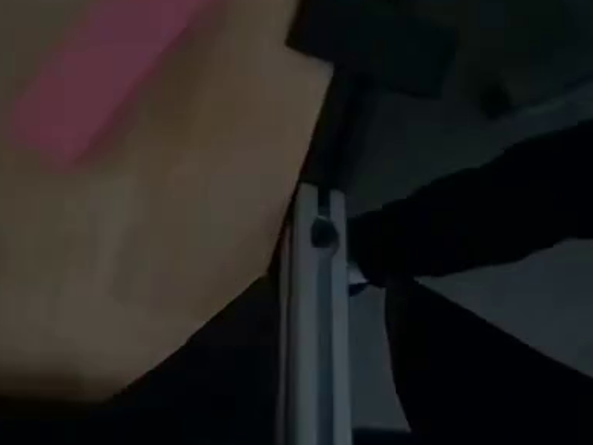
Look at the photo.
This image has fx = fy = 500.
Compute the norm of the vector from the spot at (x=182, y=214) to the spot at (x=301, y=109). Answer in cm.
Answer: Around 5.8cm, point to point.
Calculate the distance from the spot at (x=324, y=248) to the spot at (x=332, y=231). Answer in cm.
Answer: Roughly 0.8cm.
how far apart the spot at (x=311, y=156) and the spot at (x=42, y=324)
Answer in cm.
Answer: Best guess: 11.8cm.
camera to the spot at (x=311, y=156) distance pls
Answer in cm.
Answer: It's 18.7cm away.
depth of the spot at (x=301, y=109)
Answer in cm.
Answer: I'd estimate 18.0cm.
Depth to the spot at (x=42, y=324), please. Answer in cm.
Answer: Depth: 18.2cm.
